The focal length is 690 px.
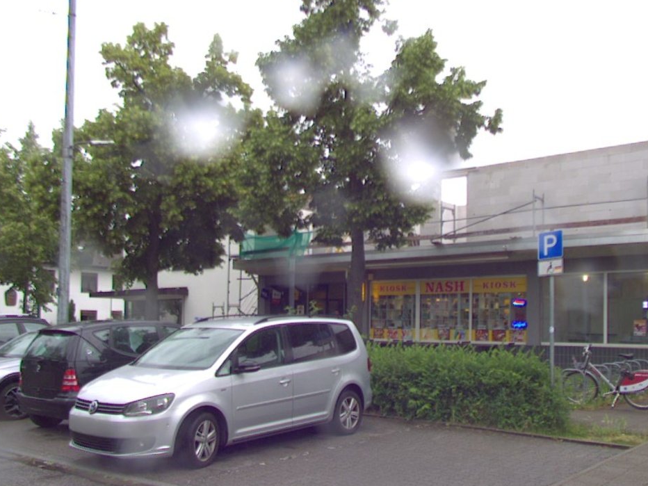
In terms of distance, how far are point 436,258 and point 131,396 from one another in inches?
627

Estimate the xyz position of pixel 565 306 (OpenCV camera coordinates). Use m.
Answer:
(7.91, 2.03, 22.57)

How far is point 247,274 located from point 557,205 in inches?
498

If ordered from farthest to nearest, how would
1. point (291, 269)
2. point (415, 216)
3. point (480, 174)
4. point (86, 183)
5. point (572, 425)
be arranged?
point (291, 269)
point (480, 174)
point (86, 183)
point (415, 216)
point (572, 425)

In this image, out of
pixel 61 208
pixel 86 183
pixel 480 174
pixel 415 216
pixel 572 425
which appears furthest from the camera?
pixel 480 174

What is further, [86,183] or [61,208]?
[86,183]

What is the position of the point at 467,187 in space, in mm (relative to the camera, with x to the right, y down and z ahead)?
(4606, -1710, 22470)

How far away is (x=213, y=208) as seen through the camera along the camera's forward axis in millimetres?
24171

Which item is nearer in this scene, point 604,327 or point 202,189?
point 202,189

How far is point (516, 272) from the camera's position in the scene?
21.4m

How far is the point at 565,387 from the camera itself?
10149mm

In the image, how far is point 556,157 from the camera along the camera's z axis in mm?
20614

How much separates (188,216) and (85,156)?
191 inches

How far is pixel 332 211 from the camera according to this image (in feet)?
66.5

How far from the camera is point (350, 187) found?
61.8 ft

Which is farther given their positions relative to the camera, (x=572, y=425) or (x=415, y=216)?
(x=415, y=216)

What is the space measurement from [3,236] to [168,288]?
8723 millimetres

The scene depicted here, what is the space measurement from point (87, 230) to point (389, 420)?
13.4 metres

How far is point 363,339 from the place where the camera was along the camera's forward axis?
32.7 feet

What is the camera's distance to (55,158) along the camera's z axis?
75.9ft

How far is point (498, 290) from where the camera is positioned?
2188 centimetres

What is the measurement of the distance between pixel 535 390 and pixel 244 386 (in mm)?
4595

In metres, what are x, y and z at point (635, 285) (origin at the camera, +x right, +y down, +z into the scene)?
(10.13, 1.36, 22.53)
